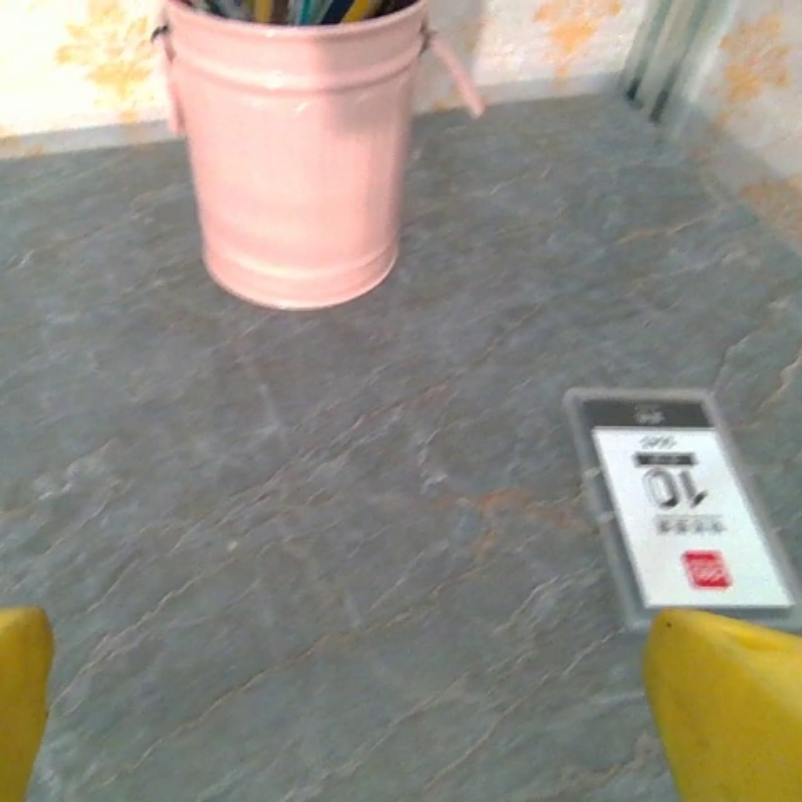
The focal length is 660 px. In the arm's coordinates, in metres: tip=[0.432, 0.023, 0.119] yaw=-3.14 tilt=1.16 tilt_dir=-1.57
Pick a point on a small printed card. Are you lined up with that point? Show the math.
Small printed card: pixel (684, 510)
Where the gripper would land if lowered vertically: (346, 780)
Offset right in the image ≈ 0.110 m
Offset up in the image ≈ 0.077 m
Image right, in the arm's axes = (cos(yaw), sin(yaw)) = (cos(-3.14), sin(-3.14)) = (-1.000, -0.002)
Image up, in the arm's axes = (-sin(yaw), cos(yaw)) = (0.002, -1.000)
Move = offset right × image right + offset up × image up = 0.110 × (-1.000, -0.002) + 0.077 × (0.002, -1.000) = (-0.110, -0.077) m
New position = tip + move = (0.432, 0.023) + (-0.110, -0.077) = (0.322, -0.054) m
Distance to move = √((-0.110)² + (-0.077)²) = 0.134 m
Lined up (within 0.02 m)? 0.134 ≥ 0.02, so no
